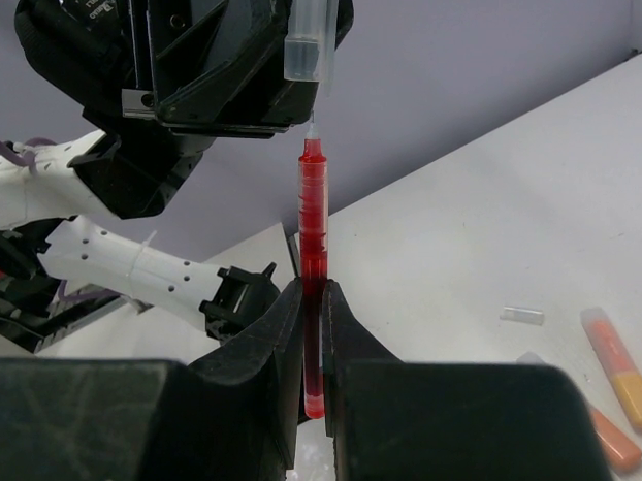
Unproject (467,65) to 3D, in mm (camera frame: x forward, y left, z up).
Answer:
(663, -243, 291)

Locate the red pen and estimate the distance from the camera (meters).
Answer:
[314,227], 0.133 meters

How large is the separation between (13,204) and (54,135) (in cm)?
29.1

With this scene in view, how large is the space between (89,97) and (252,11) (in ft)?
0.57

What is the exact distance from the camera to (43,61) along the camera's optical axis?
0.23 m

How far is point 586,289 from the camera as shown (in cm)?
42.8

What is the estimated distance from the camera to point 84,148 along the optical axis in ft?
1.04

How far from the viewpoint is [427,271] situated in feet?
1.78

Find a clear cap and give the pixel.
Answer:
(309, 41)

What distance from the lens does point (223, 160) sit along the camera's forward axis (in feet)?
2.21

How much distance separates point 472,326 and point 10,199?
48.1 centimetres

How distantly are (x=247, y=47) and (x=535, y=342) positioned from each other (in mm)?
416

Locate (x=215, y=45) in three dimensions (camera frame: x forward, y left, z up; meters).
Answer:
(0.146, 0.038, 0.070)

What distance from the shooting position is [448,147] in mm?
744

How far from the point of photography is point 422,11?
0.60 m

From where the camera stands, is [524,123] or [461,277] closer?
[461,277]

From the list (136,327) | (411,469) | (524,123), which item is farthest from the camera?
(136,327)

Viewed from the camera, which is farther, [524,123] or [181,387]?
[524,123]

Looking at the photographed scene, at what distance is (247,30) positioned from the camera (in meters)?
0.12
